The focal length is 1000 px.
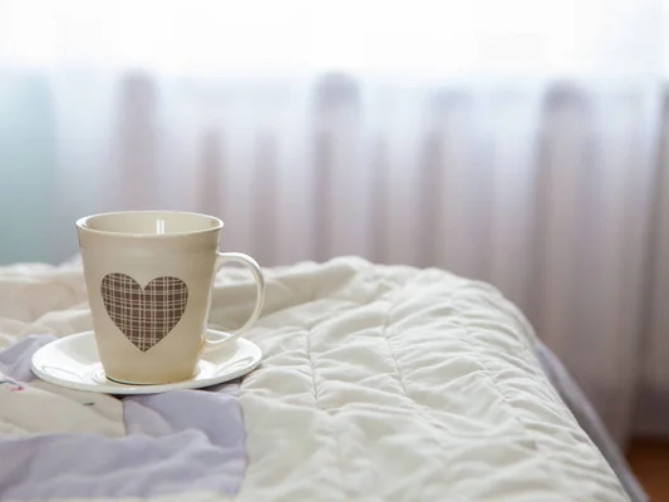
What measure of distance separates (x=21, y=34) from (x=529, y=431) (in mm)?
1451

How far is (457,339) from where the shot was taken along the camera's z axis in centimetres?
84

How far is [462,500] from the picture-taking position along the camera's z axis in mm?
557

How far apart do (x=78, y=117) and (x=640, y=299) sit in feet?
3.74

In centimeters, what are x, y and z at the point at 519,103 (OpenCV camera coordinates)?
(35, -28, 188)

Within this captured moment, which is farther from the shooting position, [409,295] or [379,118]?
[379,118]

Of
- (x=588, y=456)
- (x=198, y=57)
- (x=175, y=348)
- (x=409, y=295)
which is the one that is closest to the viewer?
(x=588, y=456)

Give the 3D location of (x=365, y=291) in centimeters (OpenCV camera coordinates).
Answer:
(3, 4, 103)

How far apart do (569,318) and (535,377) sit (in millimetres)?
1210

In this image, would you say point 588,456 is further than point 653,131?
No

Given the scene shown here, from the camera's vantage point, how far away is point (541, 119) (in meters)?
1.89

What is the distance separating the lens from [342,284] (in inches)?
41.5

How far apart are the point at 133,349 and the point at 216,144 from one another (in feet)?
3.84

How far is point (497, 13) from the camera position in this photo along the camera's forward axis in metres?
1.84

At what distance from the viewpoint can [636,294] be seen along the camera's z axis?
1947 mm

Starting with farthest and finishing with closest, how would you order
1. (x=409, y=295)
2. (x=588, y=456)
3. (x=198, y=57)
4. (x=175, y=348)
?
(x=198, y=57)
(x=409, y=295)
(x=175, y=348)
(x=588, y=456)

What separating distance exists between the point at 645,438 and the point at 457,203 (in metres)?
0.64

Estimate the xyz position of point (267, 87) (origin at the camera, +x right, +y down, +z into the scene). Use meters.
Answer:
(-0.12, -0.30, 1.84)

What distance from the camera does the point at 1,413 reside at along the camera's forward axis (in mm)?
675

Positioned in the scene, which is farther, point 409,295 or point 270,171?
point 270,171

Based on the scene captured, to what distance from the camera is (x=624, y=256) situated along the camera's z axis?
6.33 feet

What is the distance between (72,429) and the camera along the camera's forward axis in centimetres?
66

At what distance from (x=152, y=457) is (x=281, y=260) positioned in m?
1.30
